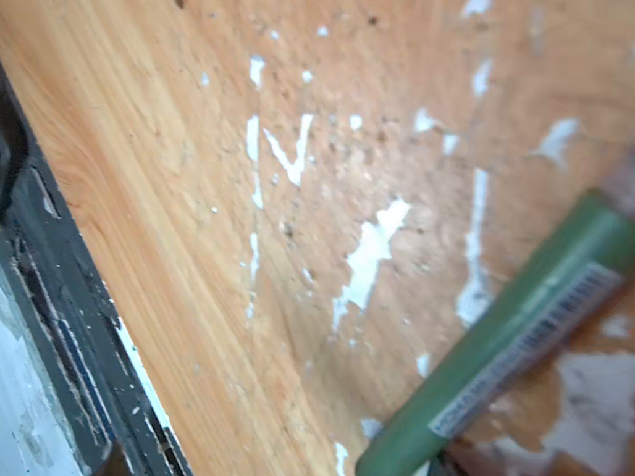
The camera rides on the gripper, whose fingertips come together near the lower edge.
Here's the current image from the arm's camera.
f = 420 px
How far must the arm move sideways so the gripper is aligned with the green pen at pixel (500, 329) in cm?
right by 4.0

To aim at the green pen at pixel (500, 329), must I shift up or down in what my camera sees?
up

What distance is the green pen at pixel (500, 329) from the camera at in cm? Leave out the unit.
7.3

